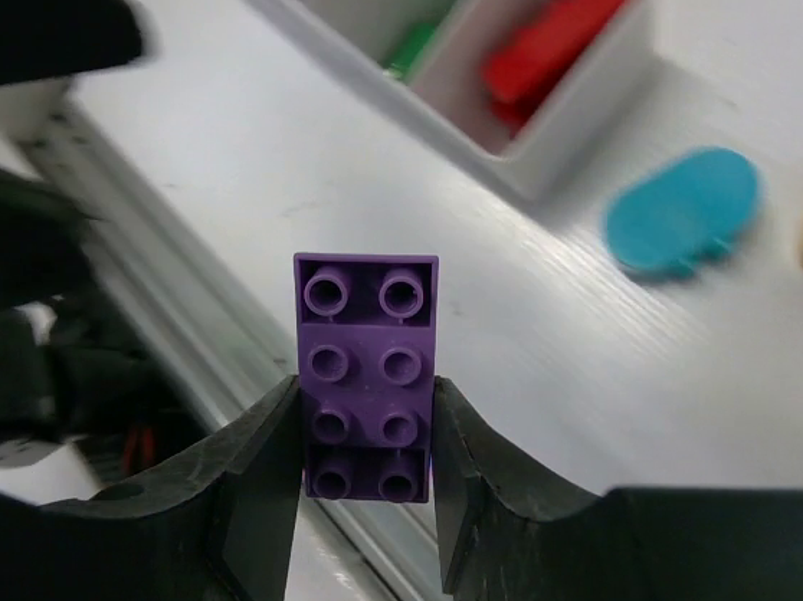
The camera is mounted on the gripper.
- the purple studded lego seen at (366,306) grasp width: 3.1 cm
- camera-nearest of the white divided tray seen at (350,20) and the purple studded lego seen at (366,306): The purple studded lego
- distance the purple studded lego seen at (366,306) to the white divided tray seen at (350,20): 17.7 cm
